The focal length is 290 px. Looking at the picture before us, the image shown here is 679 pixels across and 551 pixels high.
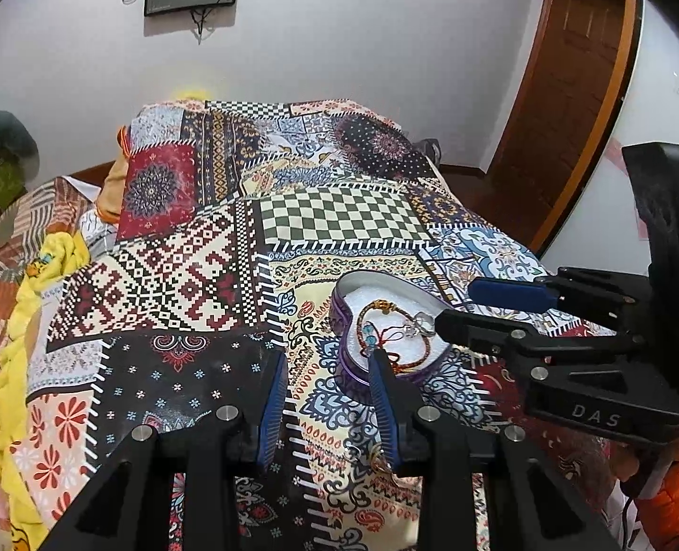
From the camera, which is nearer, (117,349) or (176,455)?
(176,455)

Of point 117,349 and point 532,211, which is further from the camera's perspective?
point 532,211

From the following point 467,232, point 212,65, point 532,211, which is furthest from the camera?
point 532,211

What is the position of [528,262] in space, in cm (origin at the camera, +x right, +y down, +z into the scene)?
(27.5, -2.1, 35.9)

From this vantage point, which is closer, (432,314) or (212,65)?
(432,314)

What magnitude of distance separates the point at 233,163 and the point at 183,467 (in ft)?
1.878

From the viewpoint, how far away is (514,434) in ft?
0.209

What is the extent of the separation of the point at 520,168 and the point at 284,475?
7.171 feet

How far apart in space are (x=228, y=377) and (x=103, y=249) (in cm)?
44.7

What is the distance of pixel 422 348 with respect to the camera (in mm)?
195

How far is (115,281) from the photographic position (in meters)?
0.216

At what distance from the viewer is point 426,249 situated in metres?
0.336

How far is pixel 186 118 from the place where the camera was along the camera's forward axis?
19.84 inches

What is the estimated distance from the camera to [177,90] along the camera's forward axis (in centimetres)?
98.5

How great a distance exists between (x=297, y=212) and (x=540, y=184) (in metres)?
1.914

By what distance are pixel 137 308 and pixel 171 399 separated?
10.1 cm

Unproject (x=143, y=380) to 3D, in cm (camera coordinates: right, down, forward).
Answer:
(-13.4, 7.1, 15.7)

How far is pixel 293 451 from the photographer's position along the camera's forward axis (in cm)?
16.0

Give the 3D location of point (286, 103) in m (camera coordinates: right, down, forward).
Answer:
(-0.152, -0.511, 0.746)

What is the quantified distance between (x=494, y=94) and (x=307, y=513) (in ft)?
7.598

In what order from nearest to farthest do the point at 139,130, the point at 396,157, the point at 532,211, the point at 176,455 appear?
the point at 176,455, the point at 139,130, the point at 396,157, the point at 532,211

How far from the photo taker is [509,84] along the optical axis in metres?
1.509

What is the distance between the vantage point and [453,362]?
0.212m
